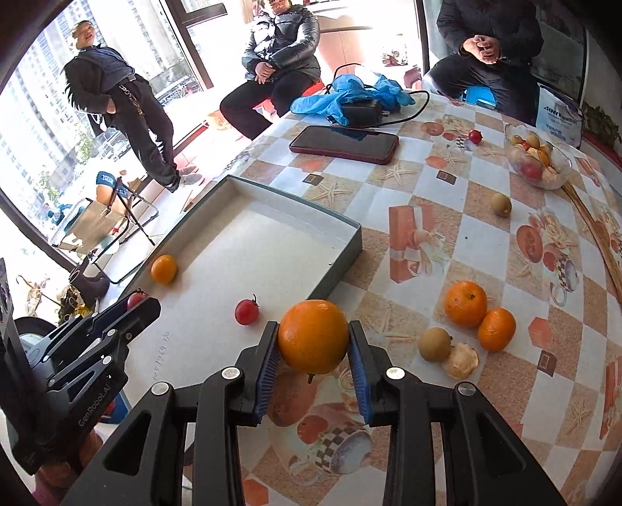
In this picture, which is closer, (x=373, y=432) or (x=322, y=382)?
(x=373, y=432)

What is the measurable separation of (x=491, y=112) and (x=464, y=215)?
1.181 feet

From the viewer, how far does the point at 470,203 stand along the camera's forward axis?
0.230 metres

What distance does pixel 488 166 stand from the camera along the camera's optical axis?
0.253m

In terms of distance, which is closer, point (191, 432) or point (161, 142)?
point (191, 432)

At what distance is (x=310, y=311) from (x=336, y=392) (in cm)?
10.6

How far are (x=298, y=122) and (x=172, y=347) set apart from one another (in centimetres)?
42.2

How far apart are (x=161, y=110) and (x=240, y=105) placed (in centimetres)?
52.4

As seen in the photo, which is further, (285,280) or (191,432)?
(285,280)

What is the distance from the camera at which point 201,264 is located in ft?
0.878

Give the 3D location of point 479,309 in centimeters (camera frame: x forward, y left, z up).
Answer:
(15.2, -12.8, -3.3)

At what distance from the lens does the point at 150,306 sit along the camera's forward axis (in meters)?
0.146

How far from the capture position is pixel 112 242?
96.6cm

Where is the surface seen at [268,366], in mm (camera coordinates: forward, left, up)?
(87, 18, -39)

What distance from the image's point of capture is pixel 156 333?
9.13 inches

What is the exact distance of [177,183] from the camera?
1.354 m

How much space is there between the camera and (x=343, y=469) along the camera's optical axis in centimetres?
13.7

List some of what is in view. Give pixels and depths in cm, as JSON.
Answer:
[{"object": "small red fruit", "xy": [474, 136], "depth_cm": 27.2}, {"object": "brownish fruit", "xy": [434, 343], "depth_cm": 15.5}, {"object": "lone brown fruit", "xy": [500, 203], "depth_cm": 20.0}, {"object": "phone", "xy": [344, 144], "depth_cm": 31.8}, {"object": "patterned tablecloth", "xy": [447, 187], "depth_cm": 24.9}]
